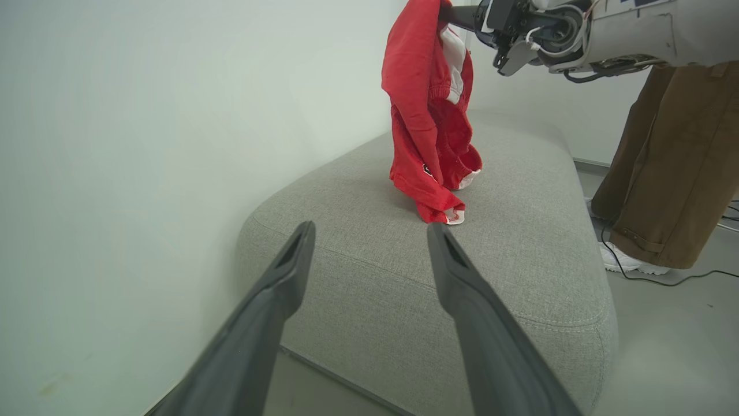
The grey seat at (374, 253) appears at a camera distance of 367 mm.
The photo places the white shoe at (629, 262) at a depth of 824 mm.
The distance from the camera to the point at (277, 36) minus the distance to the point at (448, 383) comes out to 135 mm.
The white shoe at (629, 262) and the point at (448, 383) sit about 846 mm from each other.
